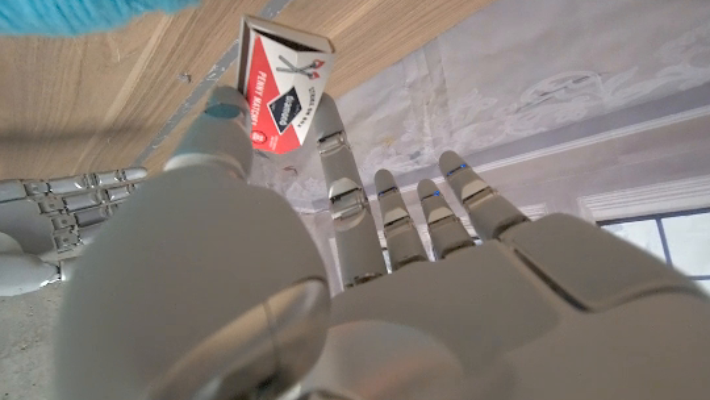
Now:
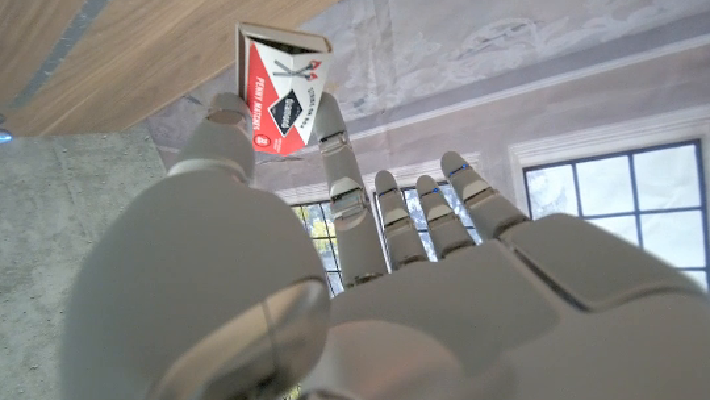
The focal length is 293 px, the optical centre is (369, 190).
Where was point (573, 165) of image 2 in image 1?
[659, 219]
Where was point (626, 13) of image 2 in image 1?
[708, 60]
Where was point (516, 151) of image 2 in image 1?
[587, 204]
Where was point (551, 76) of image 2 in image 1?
[623, 127]
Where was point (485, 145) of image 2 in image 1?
[551, 197]
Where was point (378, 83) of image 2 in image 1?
[433, 136]
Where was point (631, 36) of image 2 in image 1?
out of view
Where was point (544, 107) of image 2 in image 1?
[617, 158]
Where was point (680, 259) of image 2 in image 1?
out of view
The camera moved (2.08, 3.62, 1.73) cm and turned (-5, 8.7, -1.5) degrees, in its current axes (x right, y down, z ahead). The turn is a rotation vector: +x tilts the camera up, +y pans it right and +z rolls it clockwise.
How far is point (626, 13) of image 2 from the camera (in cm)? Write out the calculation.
In image 1: (708, 60)
Lens distortion: small, but non-square pixels can throw off triangulation
Estimated depth: about 32.6 cm
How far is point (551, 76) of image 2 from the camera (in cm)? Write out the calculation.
In image 1: (623, 127)
Lens distortion: small, but non-square pixels can throw off triangulation
Estimated depth: about 36.1 cm
